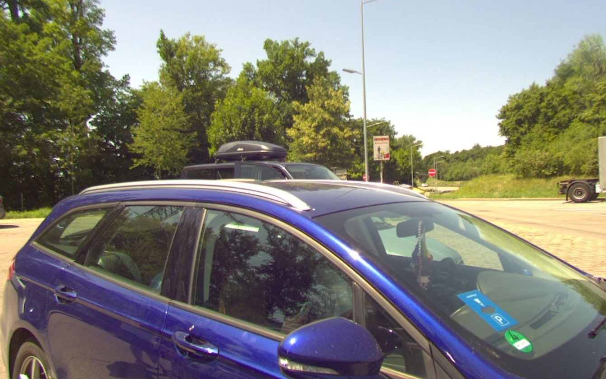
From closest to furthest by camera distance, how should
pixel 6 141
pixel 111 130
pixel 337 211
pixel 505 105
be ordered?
pixel 337 211, pixel 6 141, pixel 111 130, pixel 505 105

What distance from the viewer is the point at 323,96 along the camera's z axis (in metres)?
25.1

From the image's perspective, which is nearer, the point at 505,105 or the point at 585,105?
the point at 585,105

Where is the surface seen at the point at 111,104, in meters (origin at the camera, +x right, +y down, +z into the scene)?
(-16.70, -7.18, 38.88)

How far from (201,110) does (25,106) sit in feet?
70.1

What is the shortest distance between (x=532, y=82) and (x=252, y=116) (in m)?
31.5

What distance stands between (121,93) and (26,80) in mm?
16100

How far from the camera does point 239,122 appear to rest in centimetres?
3367

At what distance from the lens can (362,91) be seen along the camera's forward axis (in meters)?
27.1

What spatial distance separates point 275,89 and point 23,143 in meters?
47.6

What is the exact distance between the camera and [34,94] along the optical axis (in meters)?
26.5

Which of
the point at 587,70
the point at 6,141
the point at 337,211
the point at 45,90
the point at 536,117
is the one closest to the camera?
the point at 337,211

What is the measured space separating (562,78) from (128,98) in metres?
47.4

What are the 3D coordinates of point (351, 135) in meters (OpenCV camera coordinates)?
(2.55, -2.82, 23.88)

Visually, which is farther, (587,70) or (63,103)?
(587,70)

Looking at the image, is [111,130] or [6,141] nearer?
[6,141]

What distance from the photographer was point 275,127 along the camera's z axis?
35.6m

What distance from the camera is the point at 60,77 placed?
104 feet

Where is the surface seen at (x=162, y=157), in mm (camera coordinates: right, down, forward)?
(-10293, -2285, 32704)

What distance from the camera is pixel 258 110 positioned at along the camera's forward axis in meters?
35.5

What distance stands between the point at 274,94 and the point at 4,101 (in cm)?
5052

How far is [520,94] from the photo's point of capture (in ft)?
164

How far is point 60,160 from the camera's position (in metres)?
28.4
